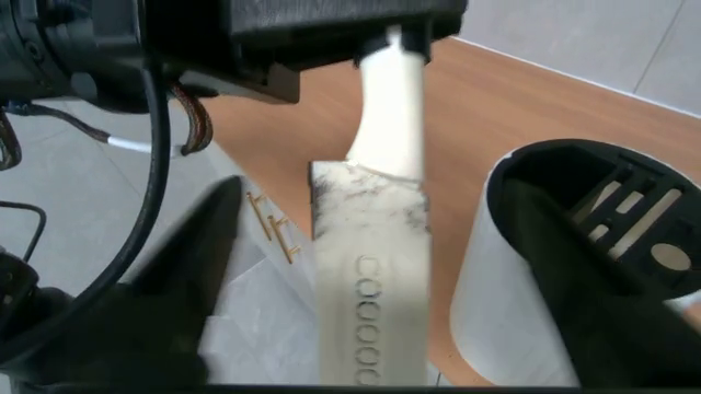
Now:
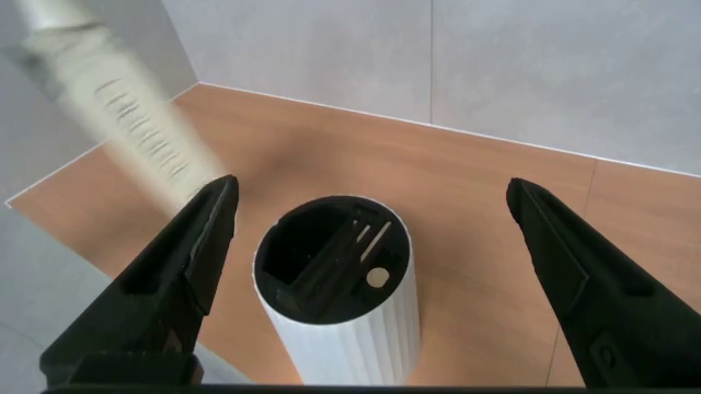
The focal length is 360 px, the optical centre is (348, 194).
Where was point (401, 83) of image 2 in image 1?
[612, 32]
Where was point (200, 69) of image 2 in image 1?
out of view
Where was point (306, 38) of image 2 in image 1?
out of view
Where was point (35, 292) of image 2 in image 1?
[170, 177]
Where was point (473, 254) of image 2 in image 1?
hidden
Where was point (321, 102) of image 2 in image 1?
[489, 43]
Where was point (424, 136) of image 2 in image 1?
[620, 104]
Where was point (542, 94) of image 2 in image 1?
out of view
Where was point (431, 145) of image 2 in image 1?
[629, 115]
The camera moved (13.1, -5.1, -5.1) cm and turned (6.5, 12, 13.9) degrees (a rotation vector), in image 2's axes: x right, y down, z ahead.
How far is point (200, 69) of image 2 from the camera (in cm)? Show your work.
Same point in image 1: out of view, so can't triangulate
Depth by eye: about 110.6 cm
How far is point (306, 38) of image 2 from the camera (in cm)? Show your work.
Same point in image 1: out of view, so can't triangulate
Depth by eye: about 82.4 cm
